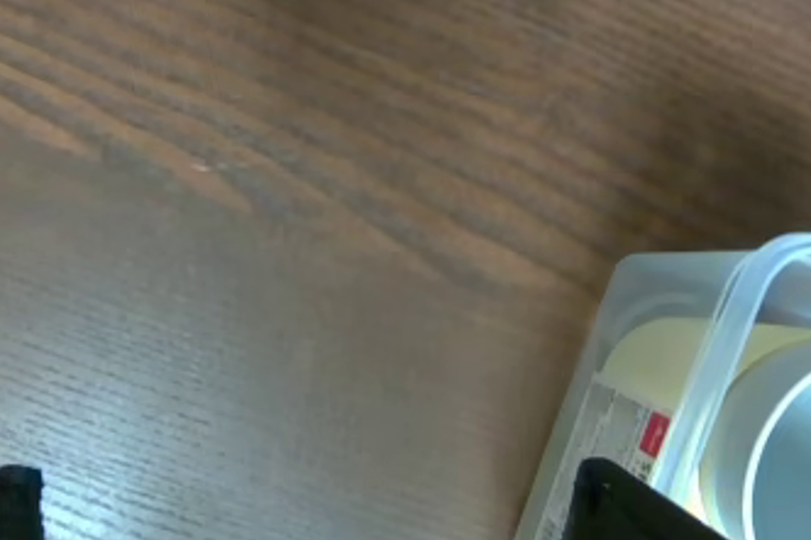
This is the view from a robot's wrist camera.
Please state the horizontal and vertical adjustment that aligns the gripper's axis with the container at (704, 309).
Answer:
Move 4.6 inches right and 1.8 inches down.
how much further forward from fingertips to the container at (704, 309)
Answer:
I'd say 4.7 inches.
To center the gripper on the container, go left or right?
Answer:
Right for the container.
